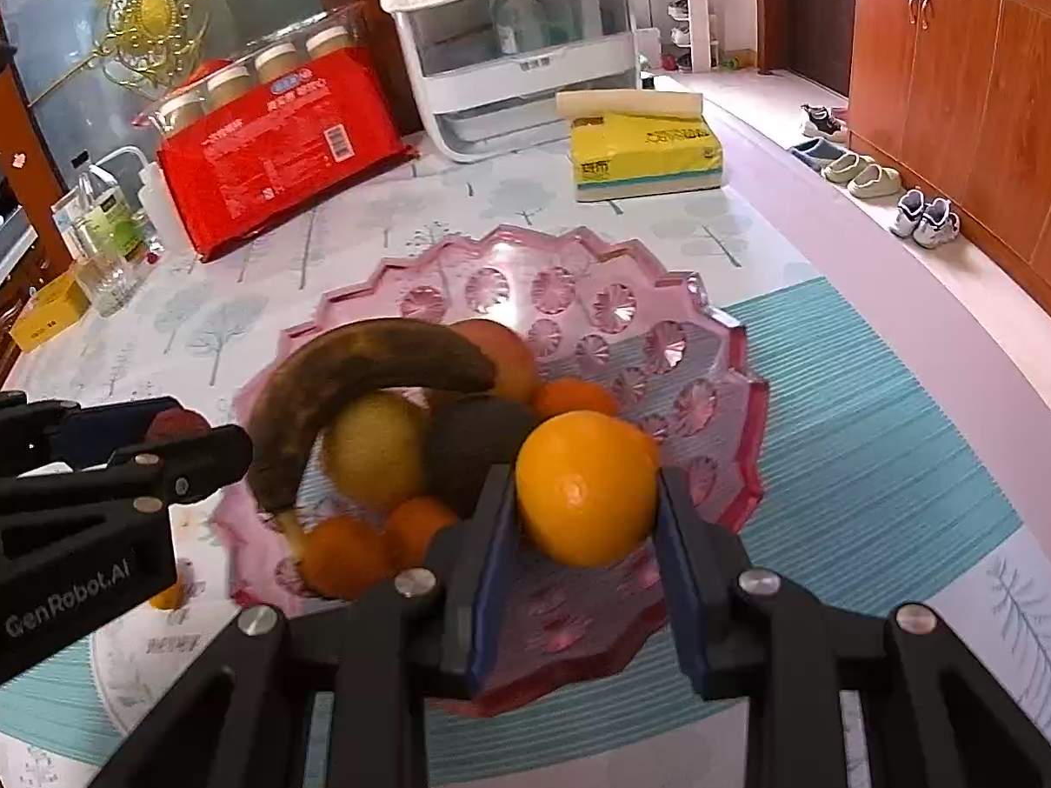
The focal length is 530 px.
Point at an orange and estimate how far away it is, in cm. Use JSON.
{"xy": [584, 471], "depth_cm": 10.1}
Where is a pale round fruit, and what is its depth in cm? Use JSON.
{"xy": [372, 444], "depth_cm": 22.3}
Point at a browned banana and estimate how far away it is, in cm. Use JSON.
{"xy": [357, 357], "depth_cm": 21.9}
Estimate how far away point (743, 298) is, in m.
0.36
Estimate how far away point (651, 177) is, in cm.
45.8
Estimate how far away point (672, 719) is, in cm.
18.5
